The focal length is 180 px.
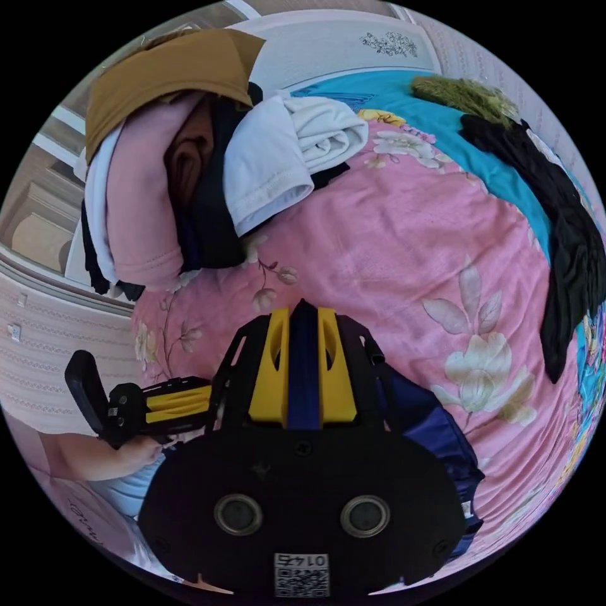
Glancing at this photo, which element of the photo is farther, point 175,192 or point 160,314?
point 160,314

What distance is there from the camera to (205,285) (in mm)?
258

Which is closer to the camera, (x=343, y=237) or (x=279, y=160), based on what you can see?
(x=279, y=160)

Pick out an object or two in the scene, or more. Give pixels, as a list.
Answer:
- black garment [562, 252]

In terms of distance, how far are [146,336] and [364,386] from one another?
427 millimetres

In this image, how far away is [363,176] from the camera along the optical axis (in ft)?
0.640

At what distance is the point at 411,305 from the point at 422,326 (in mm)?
22

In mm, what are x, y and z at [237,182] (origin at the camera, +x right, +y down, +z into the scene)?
(-71, -133, 152)

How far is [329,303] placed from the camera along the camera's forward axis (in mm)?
178

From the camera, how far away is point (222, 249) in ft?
0.644

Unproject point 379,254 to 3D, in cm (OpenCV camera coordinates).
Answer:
(7.7, -5.6, 16.8)

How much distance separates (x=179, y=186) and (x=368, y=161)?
25.2cm

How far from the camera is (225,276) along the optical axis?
0.796ft

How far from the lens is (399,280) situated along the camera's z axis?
15.6 cm

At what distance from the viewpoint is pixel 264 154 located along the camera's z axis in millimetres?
133

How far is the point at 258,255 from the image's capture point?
0.225 metres

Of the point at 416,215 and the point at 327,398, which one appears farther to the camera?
the point at 416,215

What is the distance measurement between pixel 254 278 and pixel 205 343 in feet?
0.387
